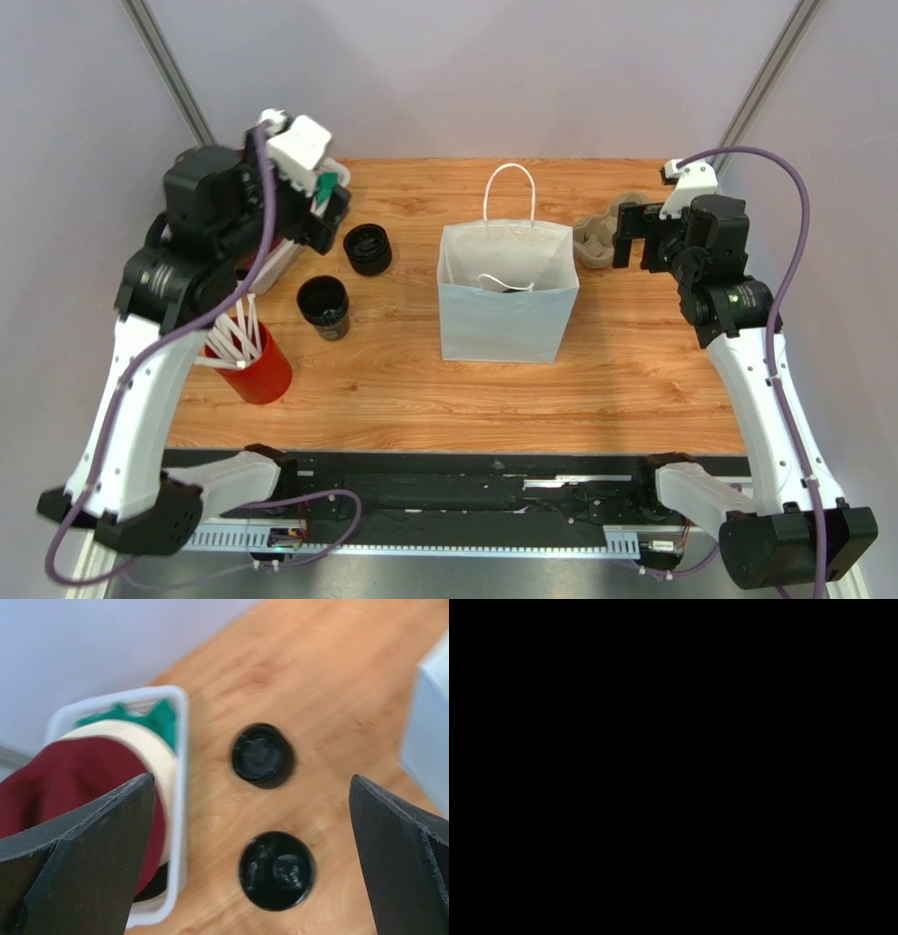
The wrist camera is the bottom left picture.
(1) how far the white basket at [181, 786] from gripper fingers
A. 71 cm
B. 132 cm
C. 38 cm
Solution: C
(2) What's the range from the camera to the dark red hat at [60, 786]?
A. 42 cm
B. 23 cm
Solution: A
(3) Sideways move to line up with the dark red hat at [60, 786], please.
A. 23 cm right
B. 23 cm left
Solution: B
